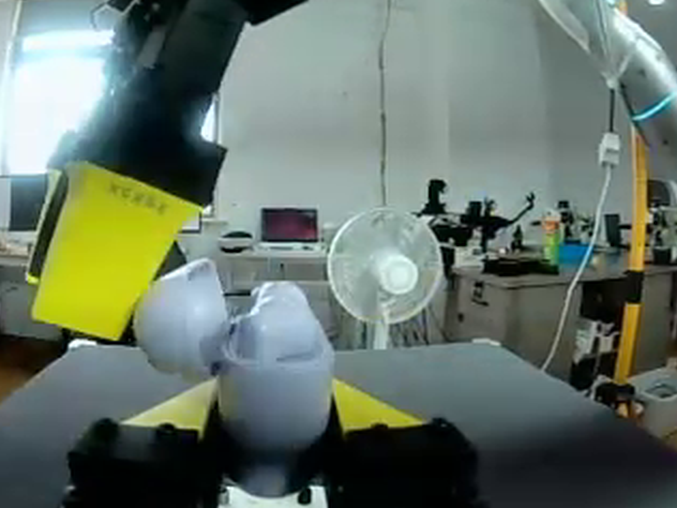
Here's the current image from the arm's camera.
more distant: the point at (352, 61) or the point at (615, 449):
the point at (352, 61)
estimated depth of the point at (474, 258):
1.8 metres
the point at (592, 176) observed depth:
2.9 metres
more remote of the point at (84, 213) and the point at (594, 292):
the point at (594, 292)
Euclidean the point at (615, 449)–the point at (84, 213):
0.5 metres
